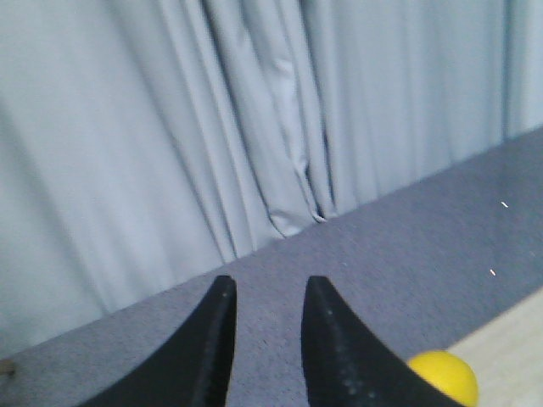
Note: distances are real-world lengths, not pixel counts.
range pixel (411, 17) to pixel (241, 196): 42.6 cm
further back: pixel (136, 80) or pixel (400, 98): pixel (400, 98)
Distance (pixel (136, 80), pixel (354, 70)): 38.0 cm
